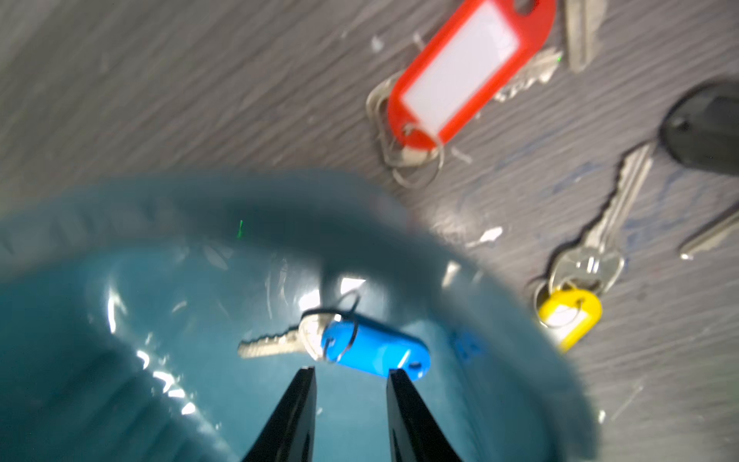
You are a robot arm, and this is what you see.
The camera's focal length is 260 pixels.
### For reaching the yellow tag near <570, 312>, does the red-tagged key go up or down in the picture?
down

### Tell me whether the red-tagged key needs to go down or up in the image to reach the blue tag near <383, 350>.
down

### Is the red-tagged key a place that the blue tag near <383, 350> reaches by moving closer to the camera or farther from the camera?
closer

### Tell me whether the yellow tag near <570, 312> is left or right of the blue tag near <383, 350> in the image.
right

